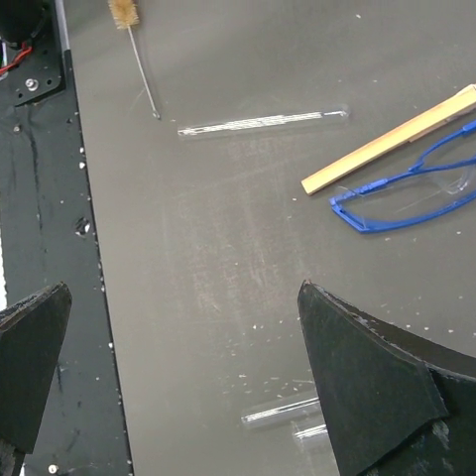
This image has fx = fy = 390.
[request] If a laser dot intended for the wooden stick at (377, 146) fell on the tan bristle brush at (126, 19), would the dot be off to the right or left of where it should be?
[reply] Left.
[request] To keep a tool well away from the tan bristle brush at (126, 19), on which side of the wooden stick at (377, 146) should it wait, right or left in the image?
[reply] Right.
